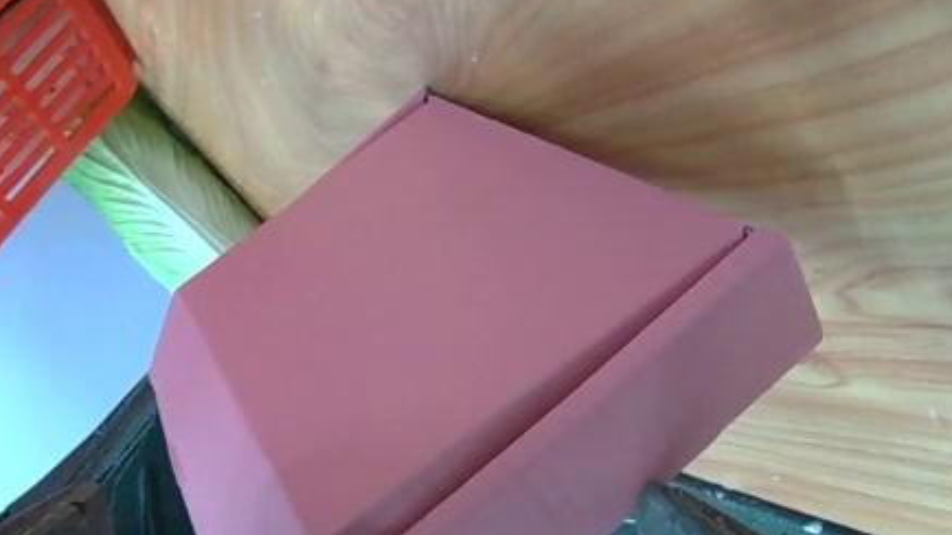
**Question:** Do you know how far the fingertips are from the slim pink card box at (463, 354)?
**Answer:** Estimated at 0.032 m.

